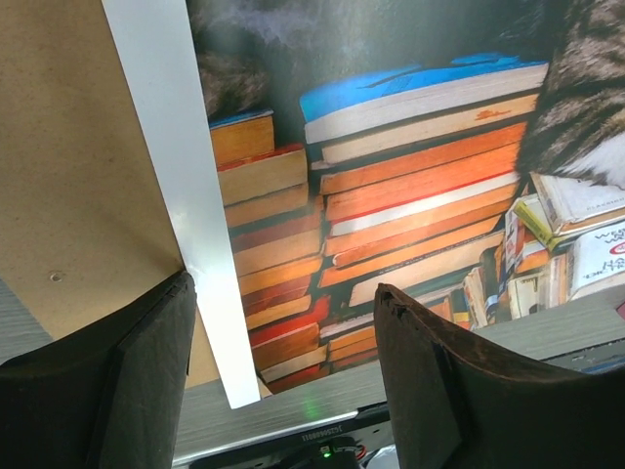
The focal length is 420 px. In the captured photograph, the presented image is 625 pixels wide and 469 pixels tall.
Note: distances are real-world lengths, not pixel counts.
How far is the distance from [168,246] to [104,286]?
28 mm

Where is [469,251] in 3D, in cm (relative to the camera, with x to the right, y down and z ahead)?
(7.5, 0.8, 20.5)

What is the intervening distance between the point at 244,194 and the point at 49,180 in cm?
5.5

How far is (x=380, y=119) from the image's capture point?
0.132m

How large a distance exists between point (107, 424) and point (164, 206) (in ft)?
0.223

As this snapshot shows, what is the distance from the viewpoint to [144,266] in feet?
0.466

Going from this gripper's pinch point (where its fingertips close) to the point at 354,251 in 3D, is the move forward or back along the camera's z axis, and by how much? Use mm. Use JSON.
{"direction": "forward", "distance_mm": 25}

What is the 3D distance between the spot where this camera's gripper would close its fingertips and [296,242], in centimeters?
1.9

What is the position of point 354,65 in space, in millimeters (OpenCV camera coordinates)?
(11, -46, 116)

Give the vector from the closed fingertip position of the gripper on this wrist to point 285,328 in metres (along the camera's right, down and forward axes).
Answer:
(-0.004, 0.026, 0.050)

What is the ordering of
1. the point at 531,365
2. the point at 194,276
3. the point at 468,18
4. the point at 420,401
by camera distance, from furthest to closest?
the point at 194,276 > the point at 468,18 > the point at 420,401 > the point at 531,365

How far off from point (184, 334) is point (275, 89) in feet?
0.254

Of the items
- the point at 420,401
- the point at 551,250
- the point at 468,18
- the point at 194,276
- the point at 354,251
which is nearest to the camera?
the point at 420,401

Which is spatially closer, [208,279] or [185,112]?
[185,112]

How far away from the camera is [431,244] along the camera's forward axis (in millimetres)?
190

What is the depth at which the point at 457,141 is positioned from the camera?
0.150 metres

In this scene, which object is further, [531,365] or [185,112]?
[185,112]

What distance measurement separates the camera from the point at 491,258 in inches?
8.58

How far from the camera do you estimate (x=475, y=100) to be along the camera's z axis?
0.139 metres

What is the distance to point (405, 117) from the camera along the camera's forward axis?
0.443 ft

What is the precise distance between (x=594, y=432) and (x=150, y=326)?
86 mm

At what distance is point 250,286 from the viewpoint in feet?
0.552

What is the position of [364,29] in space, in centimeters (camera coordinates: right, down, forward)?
(1.4, -5.4, 11.1)

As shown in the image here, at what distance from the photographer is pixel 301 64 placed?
111mm

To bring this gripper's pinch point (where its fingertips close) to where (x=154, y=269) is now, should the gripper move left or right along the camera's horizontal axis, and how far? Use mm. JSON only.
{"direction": "left", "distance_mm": 46}

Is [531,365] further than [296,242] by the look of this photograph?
No

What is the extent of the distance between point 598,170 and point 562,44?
0.085 metres
